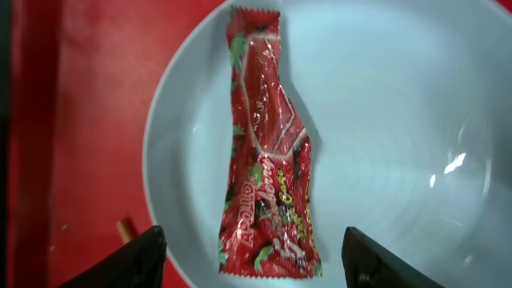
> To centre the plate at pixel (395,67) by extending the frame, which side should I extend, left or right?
Right
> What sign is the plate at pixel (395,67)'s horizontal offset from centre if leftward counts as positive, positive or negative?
Negative
